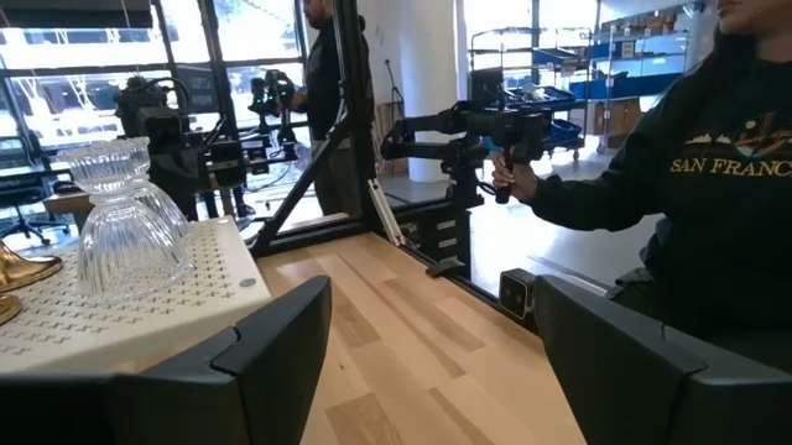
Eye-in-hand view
How far must I translate sideways so my jaws align with the gold holder at [22, 271]?
=> left: 292 mm
